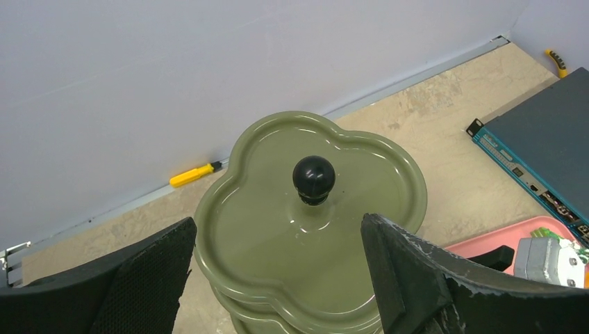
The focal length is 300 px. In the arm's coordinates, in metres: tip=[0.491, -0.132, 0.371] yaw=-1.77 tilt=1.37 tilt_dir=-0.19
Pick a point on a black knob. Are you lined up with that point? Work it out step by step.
Black knob: pixel (313, 173)
Going straight down, the gripper lands at: (292, 269)
Error right in the picture ≈ 0.017 m
Error up in the picture ≈ 0.047 m
Picture right, in the arm's axes = (cos(yaw), sin(yaw)) = (cos(-1.77), sin(-1.77)) = (-0.198, -0.980)
Picture up, in the arm's axes = (-sin(yaw), cos(yaw)) = (0.980, -0.198)
Move = error right · picture right + error up · picture up = 0.017 · (-0.198, -0.980) + 0.047 · (0.980, -0.198) = (0.043, -0.026) m
New position = tip + move = (0.491, -0.132) + (0.043, -0.026) = (0.534, -0.158) m
Distance to move = √(0.043² + (-0.026)²) = 0.050 m
Lined up (within 0.02 m)? 0.050 ≥ 0.02, so no
